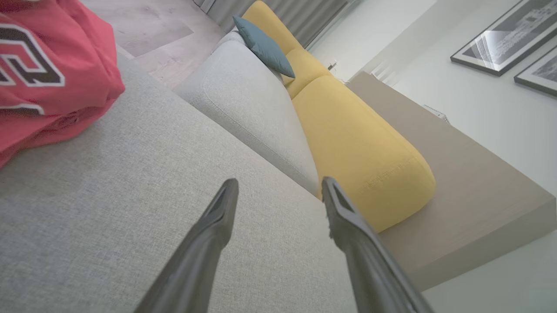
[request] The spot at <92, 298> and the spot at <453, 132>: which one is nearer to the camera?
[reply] It looks like the spot at <92, 298> is nearer.
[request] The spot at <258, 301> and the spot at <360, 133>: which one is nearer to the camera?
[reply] It looks like the spot at <258, 301> is nearer.
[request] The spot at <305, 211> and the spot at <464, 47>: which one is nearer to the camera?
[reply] It looks like the spot at <305, 211> is nearer.
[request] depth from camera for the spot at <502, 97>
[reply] Looks like 1.11 metres.
